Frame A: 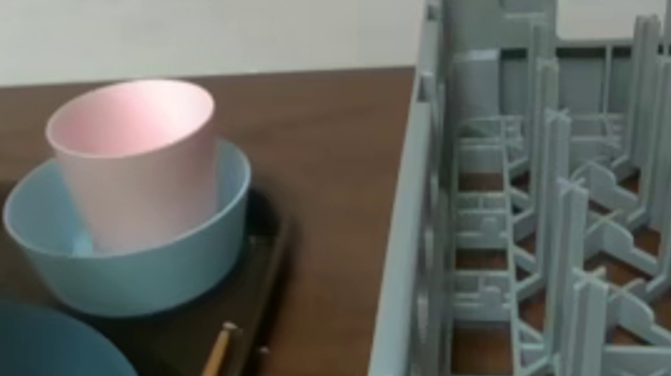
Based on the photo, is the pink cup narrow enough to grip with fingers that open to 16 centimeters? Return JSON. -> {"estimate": true}
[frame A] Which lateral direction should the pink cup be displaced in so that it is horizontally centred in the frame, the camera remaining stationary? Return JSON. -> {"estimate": "right"}
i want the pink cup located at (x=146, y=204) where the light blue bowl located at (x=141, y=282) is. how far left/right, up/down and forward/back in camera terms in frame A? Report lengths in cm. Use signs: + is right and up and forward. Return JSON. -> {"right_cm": -0.4, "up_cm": -3.5, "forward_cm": 0.6}
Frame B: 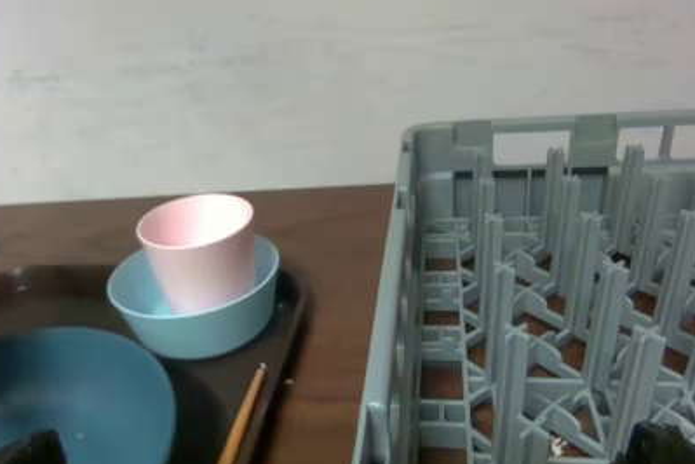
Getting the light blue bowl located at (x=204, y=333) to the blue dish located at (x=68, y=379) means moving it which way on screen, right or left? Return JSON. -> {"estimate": "left"}
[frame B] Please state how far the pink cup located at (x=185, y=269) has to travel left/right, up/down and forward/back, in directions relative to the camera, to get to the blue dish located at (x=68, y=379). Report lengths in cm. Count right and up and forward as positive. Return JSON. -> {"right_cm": -6.6, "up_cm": -6.5, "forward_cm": -1.5}
